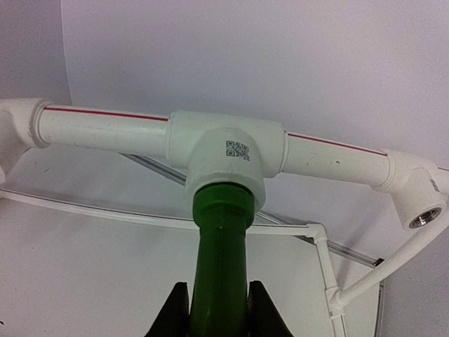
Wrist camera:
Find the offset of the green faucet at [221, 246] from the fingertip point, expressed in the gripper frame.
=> left 2 mm, up 24 mm and forward 4 mm
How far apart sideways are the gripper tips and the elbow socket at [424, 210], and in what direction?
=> right 138 mm
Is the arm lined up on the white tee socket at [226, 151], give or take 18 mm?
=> no
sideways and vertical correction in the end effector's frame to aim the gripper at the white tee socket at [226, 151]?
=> right 1 mm and up 45 mm
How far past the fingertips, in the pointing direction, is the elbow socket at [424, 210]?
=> 35 mm
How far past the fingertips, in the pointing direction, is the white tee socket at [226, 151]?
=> 43 mm
